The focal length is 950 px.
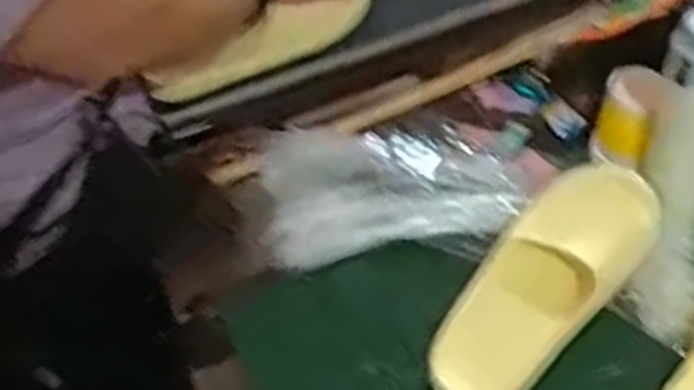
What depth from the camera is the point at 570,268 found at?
2.592 feet

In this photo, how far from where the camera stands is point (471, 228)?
898mm

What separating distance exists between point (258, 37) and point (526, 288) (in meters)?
0.341

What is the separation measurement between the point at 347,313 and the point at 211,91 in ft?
0.827

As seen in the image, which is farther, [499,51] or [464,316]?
[499,51]

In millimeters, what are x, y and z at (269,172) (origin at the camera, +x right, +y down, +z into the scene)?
(-77, -22, 961)

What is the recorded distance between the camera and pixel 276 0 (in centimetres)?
86.8

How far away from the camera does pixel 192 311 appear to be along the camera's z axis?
0.881 metres

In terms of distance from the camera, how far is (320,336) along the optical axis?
2.740 ft

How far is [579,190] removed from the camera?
855 millimetres

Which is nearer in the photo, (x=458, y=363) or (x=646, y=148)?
(x=458, y=363)

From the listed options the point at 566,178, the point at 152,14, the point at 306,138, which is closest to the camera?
the point at 152,14

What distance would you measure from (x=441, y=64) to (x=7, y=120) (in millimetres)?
437

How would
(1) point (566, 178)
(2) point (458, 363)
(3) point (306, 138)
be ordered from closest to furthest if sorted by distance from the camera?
(2) point (458, 363) < (1) point (566, 178) < (3) point (306, 138)

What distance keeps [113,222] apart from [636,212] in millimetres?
458

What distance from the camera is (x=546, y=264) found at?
798 mm

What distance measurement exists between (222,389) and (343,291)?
134 millimetres

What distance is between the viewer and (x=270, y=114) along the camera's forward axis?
3.116 feet

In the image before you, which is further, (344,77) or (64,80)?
(344,77)

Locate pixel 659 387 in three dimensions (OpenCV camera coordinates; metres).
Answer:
(0.255, 0.157, 0.770)

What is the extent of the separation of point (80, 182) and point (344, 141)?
0.892 ft

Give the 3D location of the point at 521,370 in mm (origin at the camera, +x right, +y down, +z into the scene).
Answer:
(144, 145, 784)

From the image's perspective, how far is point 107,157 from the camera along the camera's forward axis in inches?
31.81
